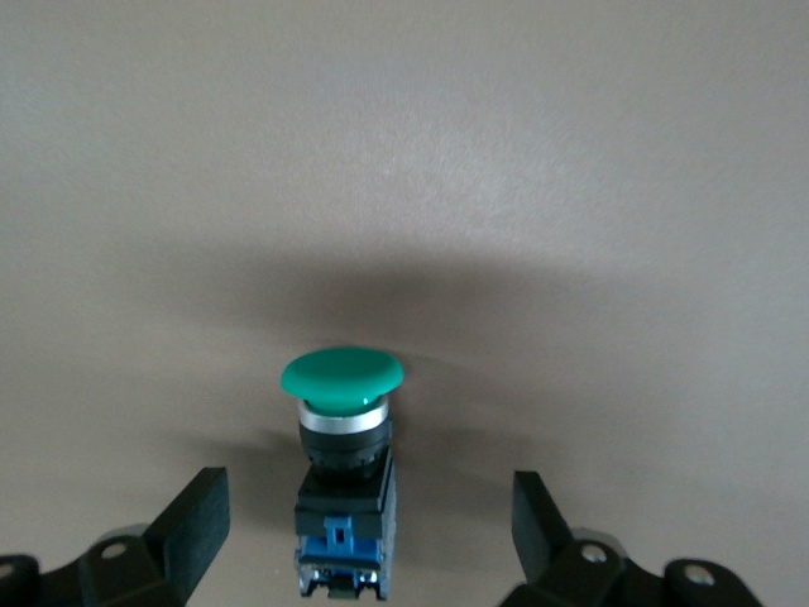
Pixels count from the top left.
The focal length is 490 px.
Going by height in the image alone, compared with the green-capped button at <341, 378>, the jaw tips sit lower.
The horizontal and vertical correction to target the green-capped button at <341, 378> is 0.4 inches left and 1.5 inches up.
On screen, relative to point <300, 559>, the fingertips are higher.
